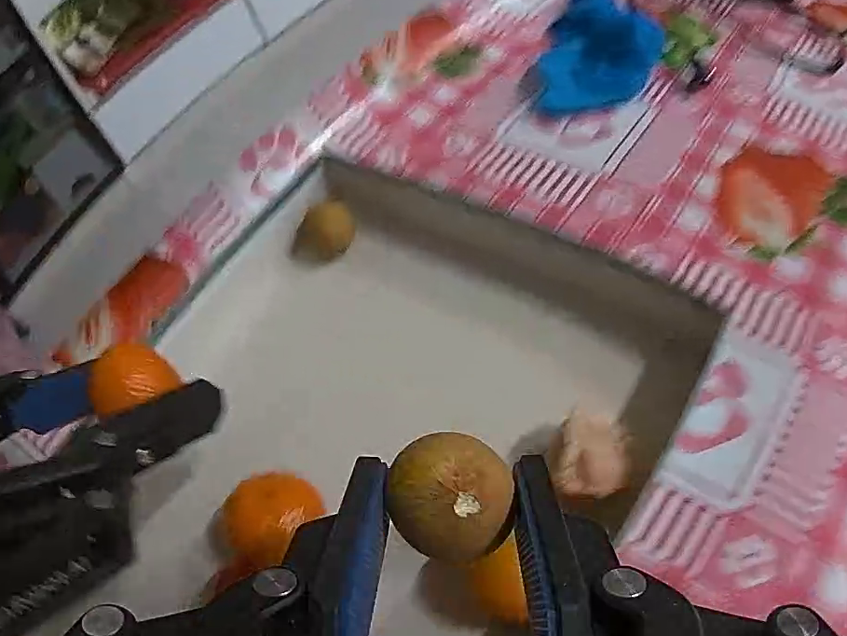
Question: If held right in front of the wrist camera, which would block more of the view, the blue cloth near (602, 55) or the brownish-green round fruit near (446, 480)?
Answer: The blue cloth

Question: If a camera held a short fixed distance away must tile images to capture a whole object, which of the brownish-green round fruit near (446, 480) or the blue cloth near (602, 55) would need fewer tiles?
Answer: The brownish-green round fruit

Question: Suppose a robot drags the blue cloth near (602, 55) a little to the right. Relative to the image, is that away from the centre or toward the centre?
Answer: Away from the centre

